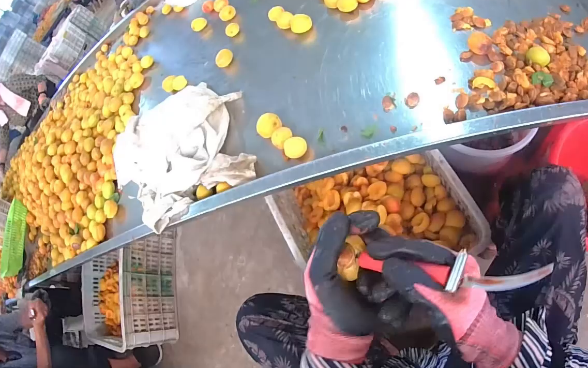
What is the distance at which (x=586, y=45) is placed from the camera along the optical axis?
36.1 centimetres

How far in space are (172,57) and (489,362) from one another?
102.6 centimetres

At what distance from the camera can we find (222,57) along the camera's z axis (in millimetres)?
710

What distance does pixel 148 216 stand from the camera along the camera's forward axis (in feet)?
1.976

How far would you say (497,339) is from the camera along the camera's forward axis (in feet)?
0.663

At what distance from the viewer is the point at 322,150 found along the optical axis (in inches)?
21.36

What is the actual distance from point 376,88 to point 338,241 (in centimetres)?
34.2

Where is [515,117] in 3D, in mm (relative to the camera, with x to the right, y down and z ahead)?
(297, -104, 357)

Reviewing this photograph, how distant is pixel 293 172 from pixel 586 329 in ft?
2.759

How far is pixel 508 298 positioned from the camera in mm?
347

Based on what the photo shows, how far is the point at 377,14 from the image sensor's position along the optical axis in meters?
0.618

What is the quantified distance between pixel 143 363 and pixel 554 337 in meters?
1.336

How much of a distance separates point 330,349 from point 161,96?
2.608 feet

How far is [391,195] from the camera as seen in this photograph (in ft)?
2.072

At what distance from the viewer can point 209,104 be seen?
624 mm

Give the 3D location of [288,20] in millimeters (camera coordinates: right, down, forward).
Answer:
(-32, -358, 639)

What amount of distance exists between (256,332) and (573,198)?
1.714ft

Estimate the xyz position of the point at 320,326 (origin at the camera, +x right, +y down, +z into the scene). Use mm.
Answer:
(22, 135, 283)
